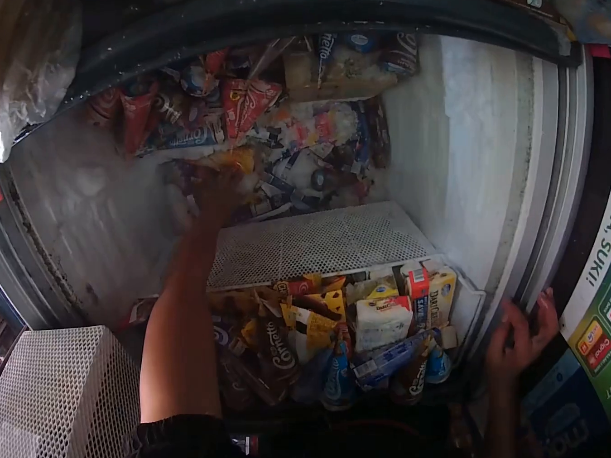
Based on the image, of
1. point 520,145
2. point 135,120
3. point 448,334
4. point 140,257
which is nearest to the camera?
point 520,145

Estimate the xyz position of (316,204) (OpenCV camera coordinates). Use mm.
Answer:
(28, -63, 708)

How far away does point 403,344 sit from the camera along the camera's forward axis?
34.7 cm

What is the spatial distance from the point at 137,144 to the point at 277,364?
1.359 ft

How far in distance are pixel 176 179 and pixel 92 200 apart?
0.892 ft

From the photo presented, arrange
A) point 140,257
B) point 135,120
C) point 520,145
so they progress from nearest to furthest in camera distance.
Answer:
point 520,145
point 135,120
point 140,257

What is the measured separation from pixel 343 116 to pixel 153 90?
1.416 ft

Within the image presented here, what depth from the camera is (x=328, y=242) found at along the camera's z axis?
0.47 metres

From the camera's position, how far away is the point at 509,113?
0.21 metres

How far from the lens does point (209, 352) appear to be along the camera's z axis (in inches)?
8.90

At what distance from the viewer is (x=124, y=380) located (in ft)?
0.72

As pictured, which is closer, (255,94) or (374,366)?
(374,366)

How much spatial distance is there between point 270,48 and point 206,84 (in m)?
0.12

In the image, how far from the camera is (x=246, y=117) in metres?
0.45

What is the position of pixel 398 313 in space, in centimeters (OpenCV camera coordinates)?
(11.6, 10.3, 31.9)

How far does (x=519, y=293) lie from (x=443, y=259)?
13.8 centimetres

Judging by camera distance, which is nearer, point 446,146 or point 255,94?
point 446,146

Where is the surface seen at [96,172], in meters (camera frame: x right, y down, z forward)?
(-0.319, -0.089, 0.334)

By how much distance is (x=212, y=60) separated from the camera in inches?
12.73

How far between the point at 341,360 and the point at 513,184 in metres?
0.32

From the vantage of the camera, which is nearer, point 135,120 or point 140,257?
point 135,120

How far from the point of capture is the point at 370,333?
0.35 m

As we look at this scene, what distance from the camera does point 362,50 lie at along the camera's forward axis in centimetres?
34.5
